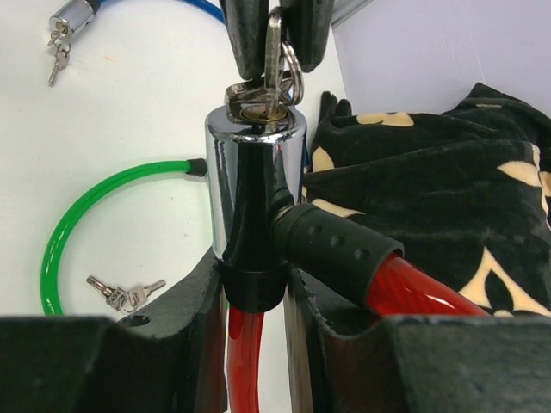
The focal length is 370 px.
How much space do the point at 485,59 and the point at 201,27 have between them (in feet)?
1.52

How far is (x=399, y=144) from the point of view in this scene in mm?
521

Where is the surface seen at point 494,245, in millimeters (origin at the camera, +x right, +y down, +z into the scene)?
(257, 46, 446)

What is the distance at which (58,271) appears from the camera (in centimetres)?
30.5

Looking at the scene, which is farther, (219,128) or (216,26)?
(216,26)

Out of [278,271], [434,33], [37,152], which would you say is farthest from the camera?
[434,33]

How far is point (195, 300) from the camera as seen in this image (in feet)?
0.28

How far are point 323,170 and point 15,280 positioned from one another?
373 millimetres

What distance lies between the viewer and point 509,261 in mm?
443

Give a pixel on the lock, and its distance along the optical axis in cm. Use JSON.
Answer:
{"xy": [255, 181], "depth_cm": 8.6}

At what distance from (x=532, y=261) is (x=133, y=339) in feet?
1.70

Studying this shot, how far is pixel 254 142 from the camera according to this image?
3.16 inches

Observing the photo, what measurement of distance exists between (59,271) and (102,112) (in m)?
0.17

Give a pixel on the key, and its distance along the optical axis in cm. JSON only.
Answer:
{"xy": [274, 60], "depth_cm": 8.3}

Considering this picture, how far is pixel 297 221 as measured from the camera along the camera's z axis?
8.6 cm

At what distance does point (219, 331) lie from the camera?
106 millimetres

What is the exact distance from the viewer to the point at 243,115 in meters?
0.09

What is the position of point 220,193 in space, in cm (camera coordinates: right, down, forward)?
(-1.4, -0.3, 9.2)

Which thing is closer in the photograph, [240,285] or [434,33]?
[240,285]
